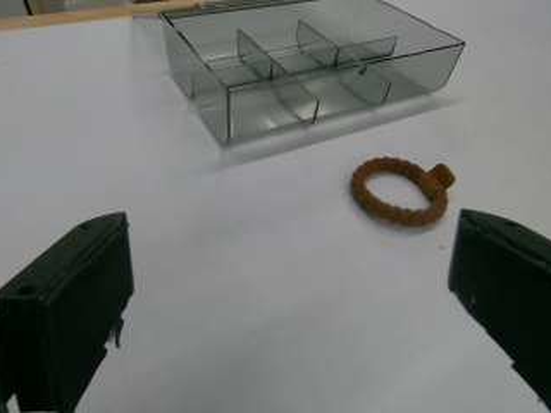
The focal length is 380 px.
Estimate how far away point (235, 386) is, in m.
0.141
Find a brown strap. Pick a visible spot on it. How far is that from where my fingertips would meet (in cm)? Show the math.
Where the fingertips would meet: pixel (281, 231), depth ≈ 11.4 cm
Brown strap: pixel (433, 181), depth ≈ 21.1 cm
Forward = object depth − fingertip depth = 21.1 − 11.4 = 9.7 cm
Right of the fingertips ≈ 9.4 cm
Down from the fingertips ≈ -2.2 cm
Straight-line distance = √(forward² + right² + down²) = √(9.7² + 9.4² + (-2.2)²) = 13.7 cm
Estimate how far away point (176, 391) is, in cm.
13.9
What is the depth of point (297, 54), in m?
0.323
